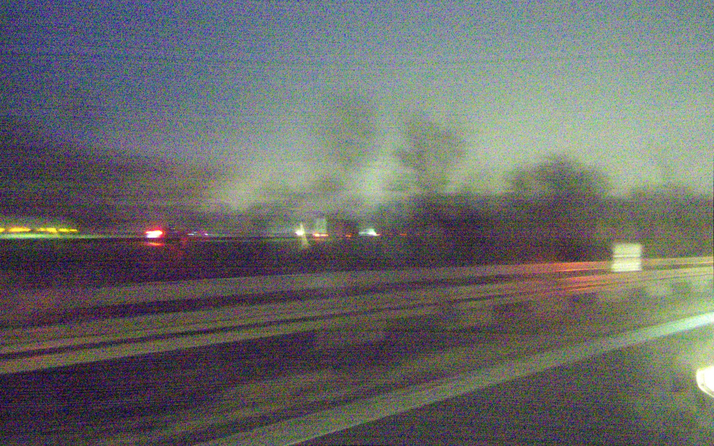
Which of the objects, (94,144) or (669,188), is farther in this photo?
(669,188)

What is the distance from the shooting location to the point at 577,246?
15391 mm

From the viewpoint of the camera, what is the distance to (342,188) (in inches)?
452

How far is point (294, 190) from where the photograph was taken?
11.2 meters

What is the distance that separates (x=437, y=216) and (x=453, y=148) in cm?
606

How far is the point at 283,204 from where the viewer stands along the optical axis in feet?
38.7

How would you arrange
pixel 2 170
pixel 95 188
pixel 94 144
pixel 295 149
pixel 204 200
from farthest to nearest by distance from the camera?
pixel 295 149 > pixel 204 200 > pixel 94 144 > pixel 2 170 > pixel 95 188

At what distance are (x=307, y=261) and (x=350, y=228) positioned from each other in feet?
6.72

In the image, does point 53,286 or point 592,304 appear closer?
point 53,286

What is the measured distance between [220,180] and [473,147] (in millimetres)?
14872

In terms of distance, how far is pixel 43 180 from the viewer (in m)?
6.53

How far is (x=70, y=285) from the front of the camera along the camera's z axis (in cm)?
703

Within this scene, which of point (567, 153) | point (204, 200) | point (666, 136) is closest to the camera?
point (204, 200)

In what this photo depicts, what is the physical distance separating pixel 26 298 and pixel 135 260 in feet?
6.21

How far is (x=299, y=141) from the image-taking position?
9.63m

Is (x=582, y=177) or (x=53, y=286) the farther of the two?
(x=582, y=177)

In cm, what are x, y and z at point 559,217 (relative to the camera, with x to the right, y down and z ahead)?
(848, -33, 1551)

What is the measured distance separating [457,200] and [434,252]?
2055mm

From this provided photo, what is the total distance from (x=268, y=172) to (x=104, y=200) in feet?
27.4

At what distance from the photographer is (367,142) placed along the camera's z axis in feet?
36.0

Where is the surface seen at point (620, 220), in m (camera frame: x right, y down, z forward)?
(14.59, -0.27, 20.45)

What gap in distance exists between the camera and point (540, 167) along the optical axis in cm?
2623

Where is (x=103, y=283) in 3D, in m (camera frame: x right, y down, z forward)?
(-5.09, 1.10, 7.29)
